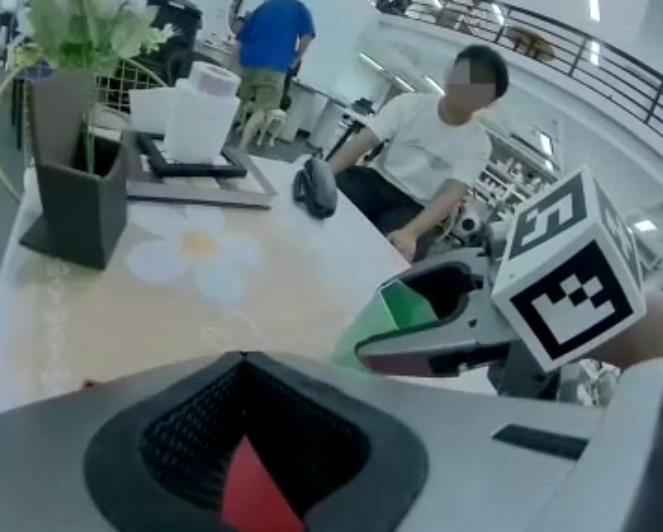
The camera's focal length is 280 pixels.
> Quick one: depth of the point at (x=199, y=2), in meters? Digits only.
1.703
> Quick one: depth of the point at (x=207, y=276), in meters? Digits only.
0.278
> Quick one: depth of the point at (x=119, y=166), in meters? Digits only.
0.188
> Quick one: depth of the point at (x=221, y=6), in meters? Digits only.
1.868
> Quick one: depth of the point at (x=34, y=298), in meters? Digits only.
0.144
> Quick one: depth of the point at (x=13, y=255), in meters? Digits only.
0.144
